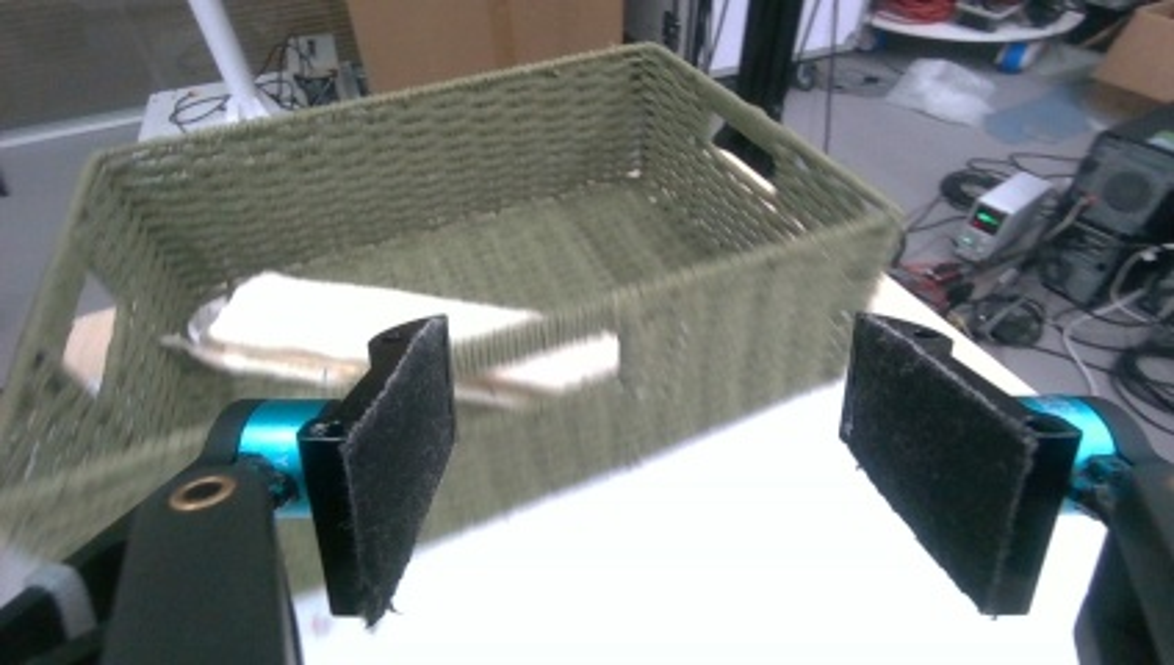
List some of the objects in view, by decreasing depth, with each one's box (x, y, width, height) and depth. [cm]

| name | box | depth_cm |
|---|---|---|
| clear plastic bag | [886, 58, 108, 69] | 207.9 |
| black cable | [966, 158, 50, 22] | 178.7 |
| black cable | [939, 169, 66, 42] | 168.1 |
| grey electronic device | [955, 172, 97, 91] | 133.8 |
| black speaker | [1036, 222, 88, 83] | 128.5 |
| black cable | [966, 294, 81, 52] | 126.6 |
| black cable | [1113, 344, 61, 69] | 119.3 |
| black speaker | [1069, 133, 105, 105] | 116.6 |
| green woven basket | [0, 47, 897, 510] | 50.8 |

